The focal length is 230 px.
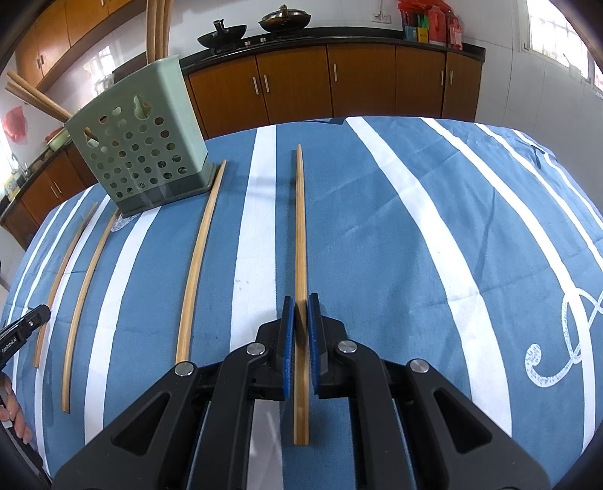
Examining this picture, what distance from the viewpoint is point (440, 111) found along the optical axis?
116.2 cm

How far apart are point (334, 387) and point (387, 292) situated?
0.254 ft

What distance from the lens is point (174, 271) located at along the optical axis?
0.154m

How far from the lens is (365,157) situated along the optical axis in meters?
0.221

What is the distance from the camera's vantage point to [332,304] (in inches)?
4.94

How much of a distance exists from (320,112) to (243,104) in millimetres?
437

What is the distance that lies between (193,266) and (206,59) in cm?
136.5

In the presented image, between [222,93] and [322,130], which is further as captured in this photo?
[222,93]

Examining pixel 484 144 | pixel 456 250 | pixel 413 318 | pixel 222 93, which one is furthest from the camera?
pixel 222 93

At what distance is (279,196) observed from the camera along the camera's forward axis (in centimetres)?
19.3

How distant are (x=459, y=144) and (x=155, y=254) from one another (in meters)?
0.371

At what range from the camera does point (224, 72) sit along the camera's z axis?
0.909 meters

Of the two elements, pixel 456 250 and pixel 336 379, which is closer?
pixel 336 379

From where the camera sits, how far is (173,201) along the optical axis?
213mm

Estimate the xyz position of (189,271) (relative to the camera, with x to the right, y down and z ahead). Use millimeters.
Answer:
(-77, 18, 148)

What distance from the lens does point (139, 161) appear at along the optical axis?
17.3 cm

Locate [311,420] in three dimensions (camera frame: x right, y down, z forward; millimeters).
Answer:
(5, 82, 86)

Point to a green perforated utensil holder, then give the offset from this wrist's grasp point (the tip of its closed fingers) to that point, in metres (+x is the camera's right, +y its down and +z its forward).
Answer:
(140, 151), offset (-0.151, -0.123, 0.036)
